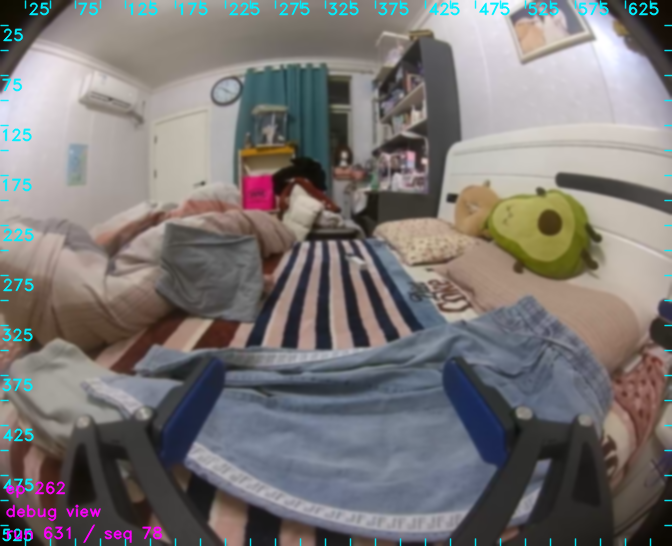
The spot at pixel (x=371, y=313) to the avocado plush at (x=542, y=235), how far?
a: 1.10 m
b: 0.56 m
b
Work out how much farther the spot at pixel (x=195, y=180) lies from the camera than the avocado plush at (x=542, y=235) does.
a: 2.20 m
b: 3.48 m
a
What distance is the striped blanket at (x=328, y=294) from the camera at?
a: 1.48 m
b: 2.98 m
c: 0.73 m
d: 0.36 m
c
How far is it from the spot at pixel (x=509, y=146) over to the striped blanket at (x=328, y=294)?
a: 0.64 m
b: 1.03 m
b
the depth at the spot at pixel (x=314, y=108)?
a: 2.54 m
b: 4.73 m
a
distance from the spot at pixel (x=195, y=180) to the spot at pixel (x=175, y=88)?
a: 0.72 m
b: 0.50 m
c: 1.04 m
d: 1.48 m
d
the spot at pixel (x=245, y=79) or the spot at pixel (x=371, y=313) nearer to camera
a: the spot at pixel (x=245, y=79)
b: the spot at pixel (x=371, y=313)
b
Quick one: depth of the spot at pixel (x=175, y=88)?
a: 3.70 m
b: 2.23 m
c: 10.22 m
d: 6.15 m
b
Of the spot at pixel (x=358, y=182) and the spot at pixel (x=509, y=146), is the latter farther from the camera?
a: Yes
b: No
b
